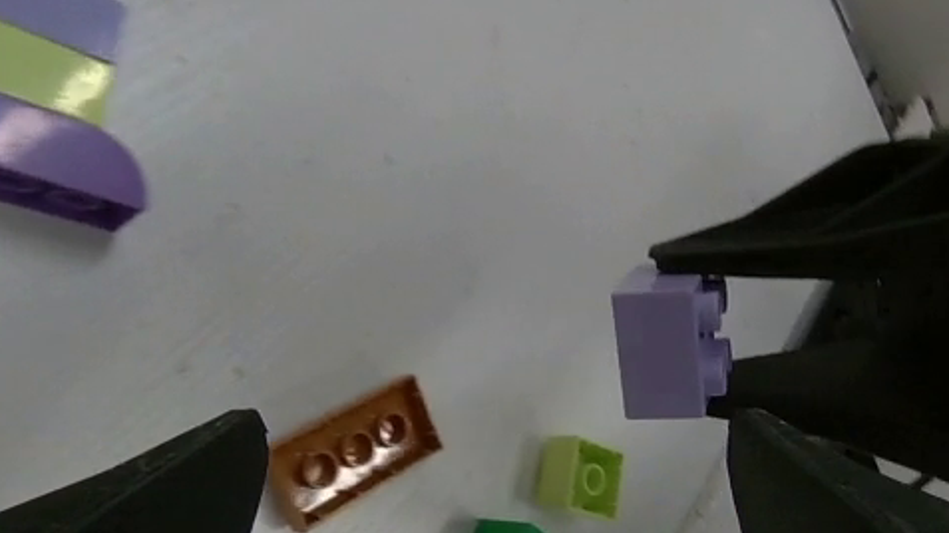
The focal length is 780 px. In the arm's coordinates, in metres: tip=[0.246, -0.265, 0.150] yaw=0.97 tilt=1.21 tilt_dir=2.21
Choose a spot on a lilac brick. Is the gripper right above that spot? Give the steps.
Lilac brick: pixel (667, 315)
Spot straight below the gripper: (228, 457)
Gap right in the picture ≈ 0.045 m
Gap up in the picture ≈ 0.027 m
Picture right, in the arm's axes = (cos(yaw), sin(yaw)) = (cos(0.97), sin(0.97)) = (0.565, 0.825)
Picture up, in the arm's axes = (-sin(yaw), cos(yaw)) = (-0.825, 0.565)
Move = gap right × picture right + gap up × picture up = 0.045 × (0.565, 0.825) + 0.027 × (-0.825, 0.565) = (0.003, 0.052) m
New position = tip + move = (0.246, -0.265) + (0.003, 0.052) = (0.249, -0.213) m
Distance to move = √(0.003² + 0.052²) = 0.052 m
Lined up (within 0.02 m)? 0.052 ≥ 0.02, so no
